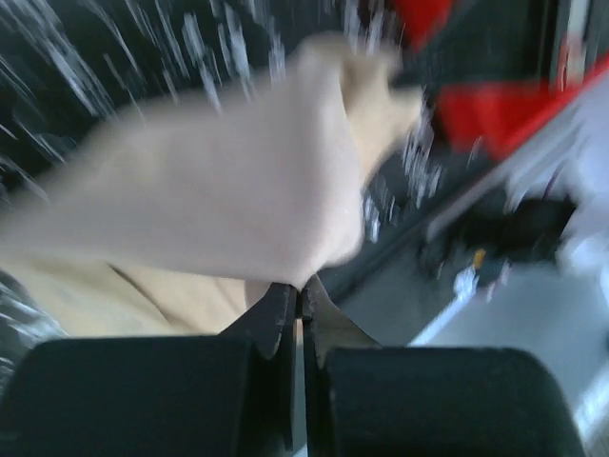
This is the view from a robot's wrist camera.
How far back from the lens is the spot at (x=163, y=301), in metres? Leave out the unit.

0.342

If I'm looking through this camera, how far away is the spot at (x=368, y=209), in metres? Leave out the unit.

0.452

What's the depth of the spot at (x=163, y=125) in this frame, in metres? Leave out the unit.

0.317

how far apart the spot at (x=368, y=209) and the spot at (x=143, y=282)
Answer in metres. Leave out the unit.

0.263

